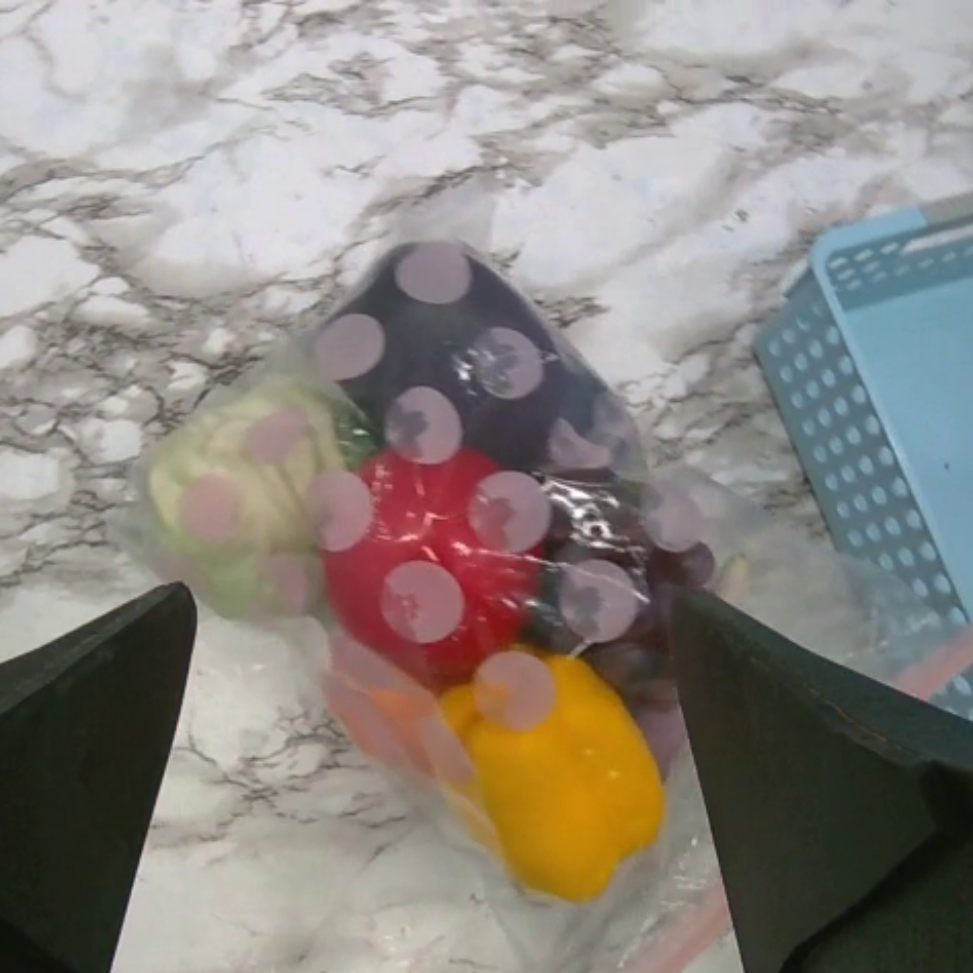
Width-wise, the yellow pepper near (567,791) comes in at 6.8 centimeters.
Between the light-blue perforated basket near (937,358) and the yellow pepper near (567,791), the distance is 34.1 centimeters.
